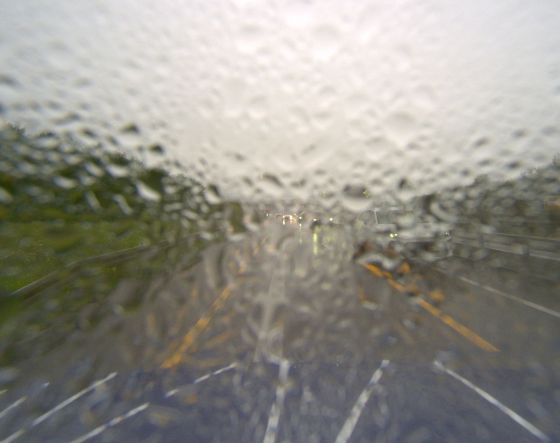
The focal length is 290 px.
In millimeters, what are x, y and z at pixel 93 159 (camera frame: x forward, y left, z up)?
(42296, 26741, 8916)

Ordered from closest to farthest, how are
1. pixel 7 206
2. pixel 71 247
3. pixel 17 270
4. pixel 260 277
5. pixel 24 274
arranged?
pixel 260 277 < pixel 24 274 < pixel 17 270 < pixel 71 247 < pixel 7 206

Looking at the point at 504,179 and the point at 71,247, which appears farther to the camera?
the point at 504,179

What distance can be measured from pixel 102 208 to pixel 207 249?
37.2 meters

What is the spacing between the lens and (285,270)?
8590 mm

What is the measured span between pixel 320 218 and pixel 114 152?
45.9 m

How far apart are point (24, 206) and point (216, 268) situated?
3761 cm

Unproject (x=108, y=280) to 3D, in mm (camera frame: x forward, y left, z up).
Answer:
(6653, 3838, -1318)

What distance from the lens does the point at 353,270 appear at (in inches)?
313

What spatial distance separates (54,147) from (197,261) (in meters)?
40.3

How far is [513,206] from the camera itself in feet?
153

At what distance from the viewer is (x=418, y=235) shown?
7789mm

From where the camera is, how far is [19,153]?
35.9m

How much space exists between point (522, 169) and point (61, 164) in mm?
68687

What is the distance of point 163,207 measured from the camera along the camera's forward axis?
54.4 meters

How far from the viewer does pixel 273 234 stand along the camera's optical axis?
21378 millimetres

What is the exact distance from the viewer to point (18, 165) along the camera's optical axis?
38.9 metres

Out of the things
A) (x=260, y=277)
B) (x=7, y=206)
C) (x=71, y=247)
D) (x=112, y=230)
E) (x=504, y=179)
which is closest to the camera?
(x=260, y=277)

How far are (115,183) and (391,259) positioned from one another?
168 ft

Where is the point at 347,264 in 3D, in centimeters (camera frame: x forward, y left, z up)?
(882, -206, -130)

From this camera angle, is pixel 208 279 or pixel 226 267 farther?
pixel 226 267

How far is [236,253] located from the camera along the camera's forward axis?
12.1m

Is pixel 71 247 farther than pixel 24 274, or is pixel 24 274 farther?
pixel 71 247
